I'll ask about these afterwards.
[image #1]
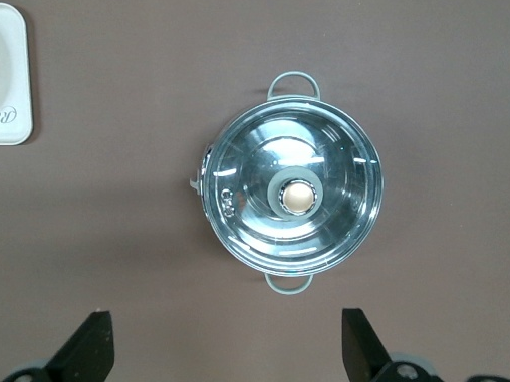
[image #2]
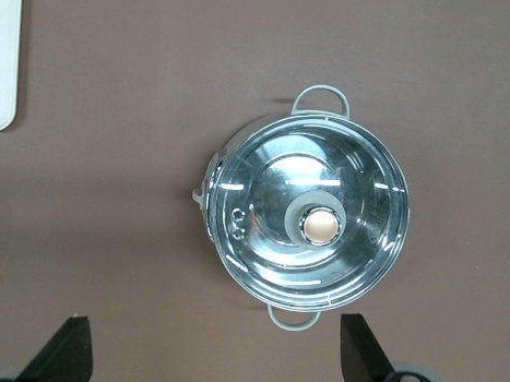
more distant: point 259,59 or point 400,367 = point 400,367
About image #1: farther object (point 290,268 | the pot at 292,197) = point 290,268
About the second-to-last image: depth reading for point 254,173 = 0.612 metres
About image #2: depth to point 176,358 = 0.663 metres
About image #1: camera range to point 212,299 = 0.682 metres
